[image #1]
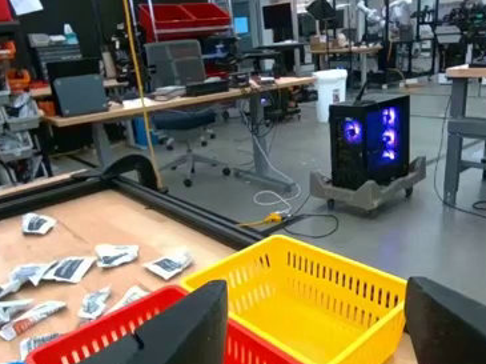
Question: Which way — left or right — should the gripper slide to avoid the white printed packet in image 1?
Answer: right

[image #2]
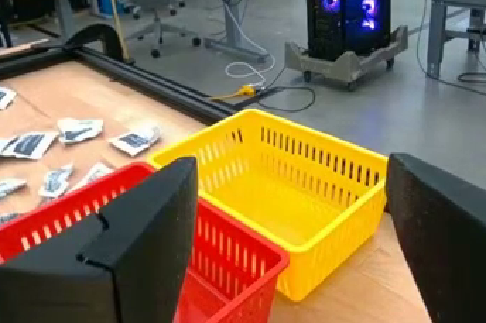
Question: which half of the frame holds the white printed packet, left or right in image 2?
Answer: left

